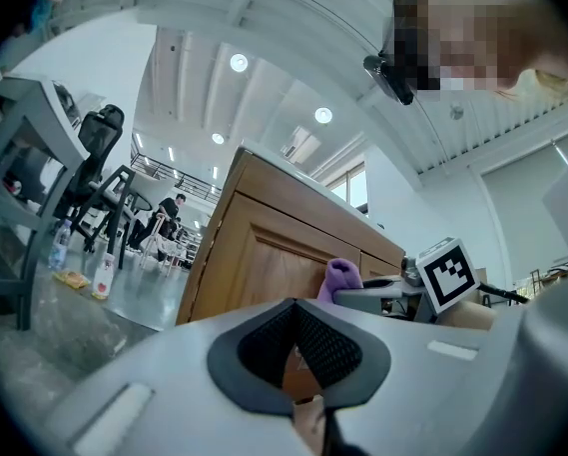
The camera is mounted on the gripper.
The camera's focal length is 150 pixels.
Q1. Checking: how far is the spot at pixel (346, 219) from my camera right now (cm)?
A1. 30.7cm

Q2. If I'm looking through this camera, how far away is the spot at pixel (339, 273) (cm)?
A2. 21.7cm

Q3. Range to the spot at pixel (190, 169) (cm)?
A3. 580.0cm

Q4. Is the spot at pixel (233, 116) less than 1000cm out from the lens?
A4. Yep

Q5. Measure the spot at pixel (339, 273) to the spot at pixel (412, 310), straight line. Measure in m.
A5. 0.113m

